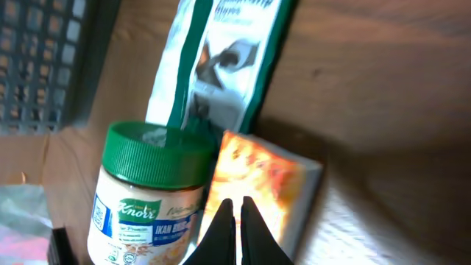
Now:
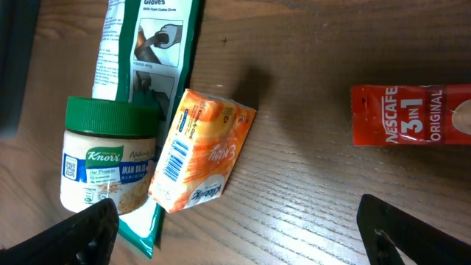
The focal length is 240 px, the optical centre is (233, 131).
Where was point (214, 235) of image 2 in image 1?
out of view
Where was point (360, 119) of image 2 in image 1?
out of view
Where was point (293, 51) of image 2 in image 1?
[442, 110]
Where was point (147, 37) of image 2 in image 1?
[212, 54]
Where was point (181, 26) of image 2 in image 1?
[256, 46]
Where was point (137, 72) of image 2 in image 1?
[195, 95]
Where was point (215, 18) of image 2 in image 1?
[307, 37]
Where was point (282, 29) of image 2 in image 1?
[424, 70]
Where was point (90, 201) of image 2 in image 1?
[114, 260]
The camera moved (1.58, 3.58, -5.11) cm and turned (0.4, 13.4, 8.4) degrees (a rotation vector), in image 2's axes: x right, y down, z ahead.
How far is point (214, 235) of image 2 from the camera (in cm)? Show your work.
In image 1: out of view, so can't triangulate
Depth by eye ~ 19.1 cm
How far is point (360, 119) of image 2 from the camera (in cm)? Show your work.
In image 1: out of view, so can't triangulate
Depth by eye ~ 13.2 cm
